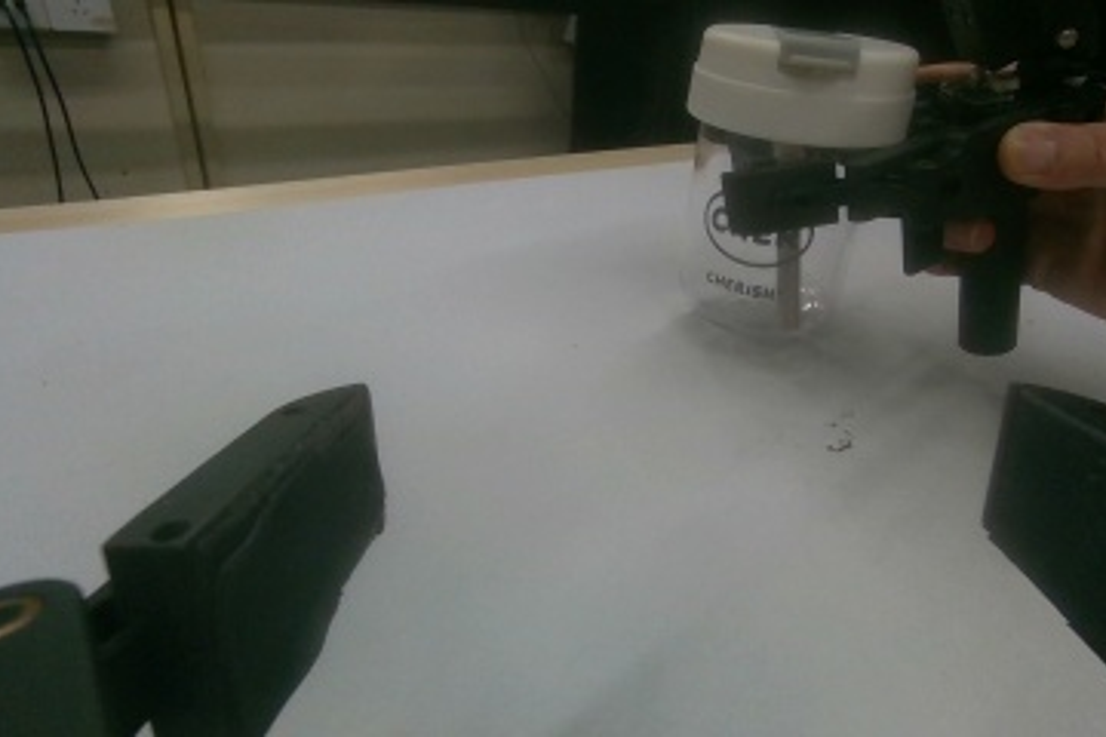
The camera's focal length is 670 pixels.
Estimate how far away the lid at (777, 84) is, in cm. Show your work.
Real size: about 7.8 cm
Opposite edges: (691, 75), (911, 98)
Apparent size = sqrt((911 - 691)^2 + (98 - 75)^2) = 221 px
Distance from the camera = focal length * real size / apparent size = 670 * 7.8 / 221 = 23.6 cm
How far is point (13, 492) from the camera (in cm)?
18.5
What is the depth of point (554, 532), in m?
0.197
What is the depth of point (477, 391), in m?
0.251
